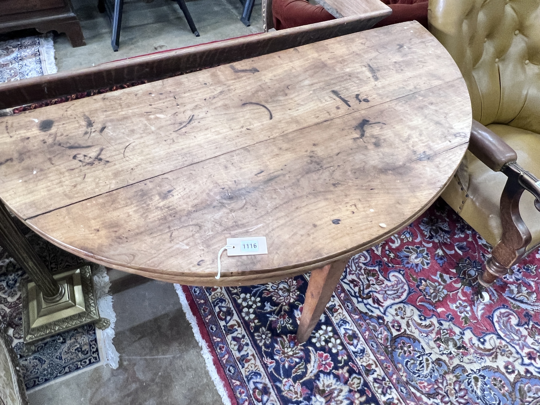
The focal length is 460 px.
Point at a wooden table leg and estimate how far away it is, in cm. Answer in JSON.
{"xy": [318, 297], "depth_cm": 105.3}
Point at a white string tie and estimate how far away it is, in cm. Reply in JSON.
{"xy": [220, 259], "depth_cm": 77.1}
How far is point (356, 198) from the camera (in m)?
0.862
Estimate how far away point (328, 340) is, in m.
1.321
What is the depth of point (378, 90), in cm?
106.4
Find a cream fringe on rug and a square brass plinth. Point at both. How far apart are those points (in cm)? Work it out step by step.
Cream fringe on rug: pixel (106, 313), depth ≈ 134.9 cm
Square brass plinth: pixel (60, 309), depth ≈ 130.5 cm
Difference in the image plane ≈ 11.5 cm
Depth difference = 134.9 - 130.5 = 4.4 cm
Total distance = √(difference in the image plane² + depth difference²) = √(11.5² + 4.4²) = 12.3 cm
